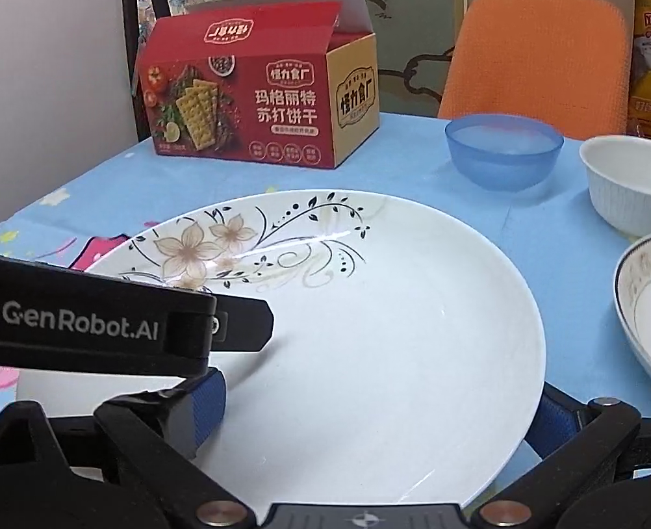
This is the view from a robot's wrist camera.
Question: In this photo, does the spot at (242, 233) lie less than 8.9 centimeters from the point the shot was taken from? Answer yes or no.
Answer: no

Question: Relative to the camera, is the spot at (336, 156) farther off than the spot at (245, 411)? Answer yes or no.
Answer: yes

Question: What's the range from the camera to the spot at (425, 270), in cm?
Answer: roughly 17.7 centimeters

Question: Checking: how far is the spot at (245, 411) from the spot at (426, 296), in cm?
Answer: roughly 7.4 centimeters

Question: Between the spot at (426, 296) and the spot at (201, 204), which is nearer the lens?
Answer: the spot at (426, 296)

